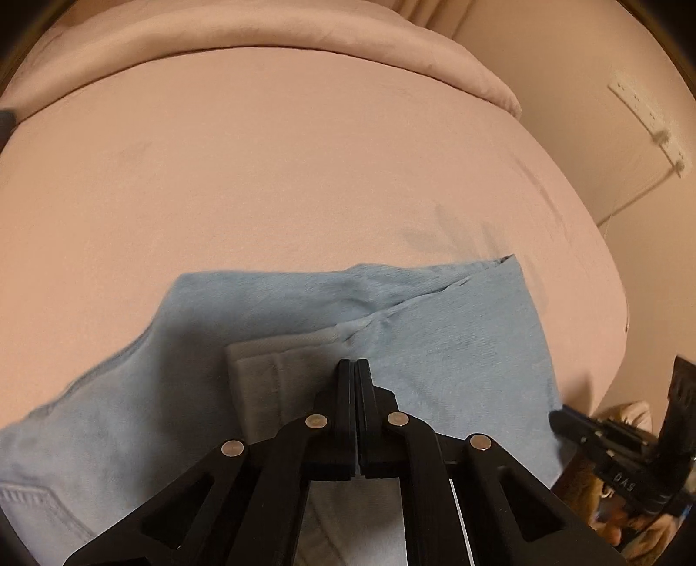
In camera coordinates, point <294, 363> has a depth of 0.11 m.
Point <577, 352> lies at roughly 0.21 m from the camera.
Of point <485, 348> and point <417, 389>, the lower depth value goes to point <417, 389>.
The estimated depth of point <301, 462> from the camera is 0.06 m.
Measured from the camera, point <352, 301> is 0.13 m away.
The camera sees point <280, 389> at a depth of 0.10 m.
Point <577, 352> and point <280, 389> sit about 0.30 m from each other.
